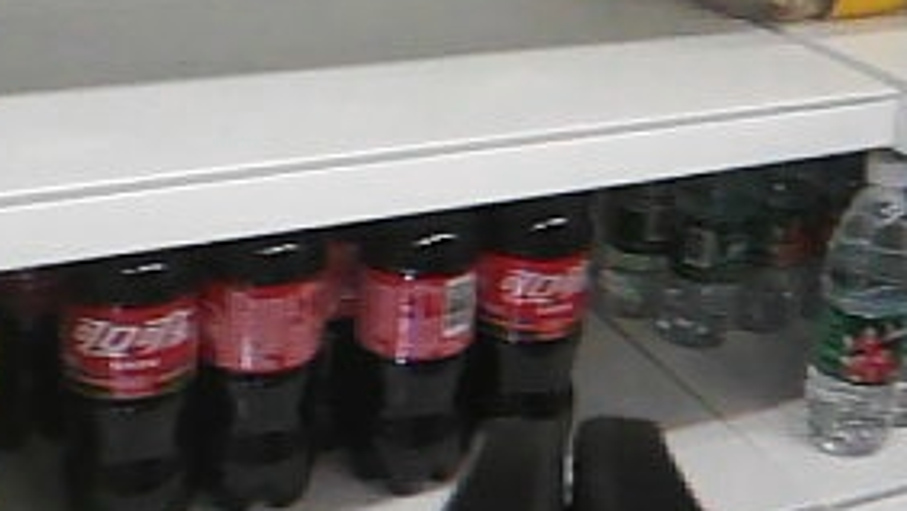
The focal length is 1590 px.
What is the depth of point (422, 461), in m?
1.043
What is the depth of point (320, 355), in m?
1.011
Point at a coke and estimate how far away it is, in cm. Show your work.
Location: (133, 316)
Edges: (69, 398), (184, 398)
Apparent span = 184 - 69 = 115 px
True span ~ 6.6 cm
Distance from the camera = focal length * true span / apparent span = 1590 * 6.6 / 115 = 91.3 cm
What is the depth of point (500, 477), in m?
0.105
